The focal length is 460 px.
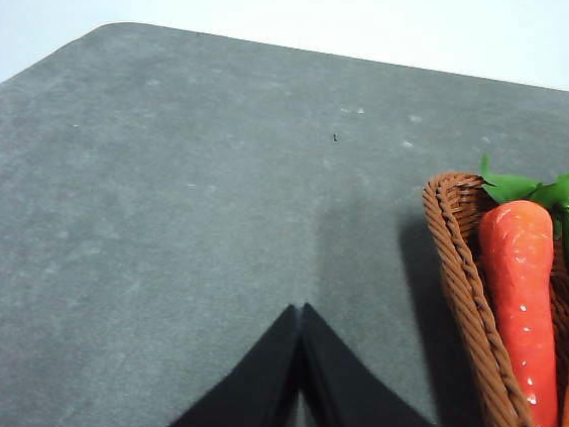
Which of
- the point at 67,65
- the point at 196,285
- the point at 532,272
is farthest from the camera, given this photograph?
the point at 67,65

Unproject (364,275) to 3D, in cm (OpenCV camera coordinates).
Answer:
(5.6, 4.3, 31.7)

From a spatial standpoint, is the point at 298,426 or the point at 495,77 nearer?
the point at 298,426

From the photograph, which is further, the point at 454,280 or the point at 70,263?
the point at 70,263

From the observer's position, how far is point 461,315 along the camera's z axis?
0.209 m

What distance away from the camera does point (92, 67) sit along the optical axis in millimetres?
558

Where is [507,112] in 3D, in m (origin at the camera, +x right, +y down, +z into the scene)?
(0.301, -0.136, 0.604)

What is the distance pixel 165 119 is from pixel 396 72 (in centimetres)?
38.5

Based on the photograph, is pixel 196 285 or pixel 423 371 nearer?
pixel 423 371

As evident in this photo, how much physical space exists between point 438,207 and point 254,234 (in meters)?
0.134

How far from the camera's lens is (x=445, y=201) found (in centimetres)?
27.6

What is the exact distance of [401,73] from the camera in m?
0.687

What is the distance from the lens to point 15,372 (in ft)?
0.759

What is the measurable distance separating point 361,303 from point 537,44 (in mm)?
599

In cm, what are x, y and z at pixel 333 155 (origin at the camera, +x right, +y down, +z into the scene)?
(4.8, -5.7, 45.0)

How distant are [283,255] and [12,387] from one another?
17.0 centimetres

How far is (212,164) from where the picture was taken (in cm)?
41.0

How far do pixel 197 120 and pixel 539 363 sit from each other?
1.223ft

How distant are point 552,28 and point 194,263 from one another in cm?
65.8

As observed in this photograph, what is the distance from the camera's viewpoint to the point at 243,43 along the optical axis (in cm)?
70.7

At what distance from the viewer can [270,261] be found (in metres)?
0.317

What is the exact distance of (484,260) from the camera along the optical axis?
0.275 metres

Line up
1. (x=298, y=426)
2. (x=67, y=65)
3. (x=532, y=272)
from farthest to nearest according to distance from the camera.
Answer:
(x=67, y=65) → (x=532, y=272) → (x=298, y=426)
